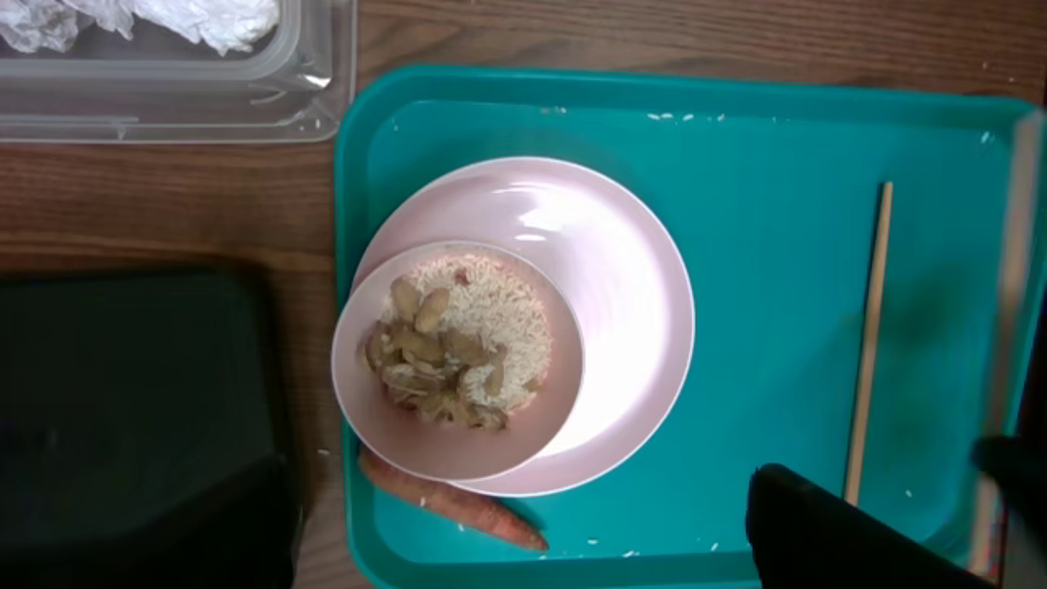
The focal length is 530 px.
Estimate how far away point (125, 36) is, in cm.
23.5
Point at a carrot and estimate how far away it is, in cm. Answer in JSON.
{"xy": [475, 511], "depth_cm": 30.0}
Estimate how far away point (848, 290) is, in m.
0.321
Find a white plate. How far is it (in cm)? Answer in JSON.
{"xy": [630, 328], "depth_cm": 30.6}
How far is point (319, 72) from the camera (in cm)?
26.4
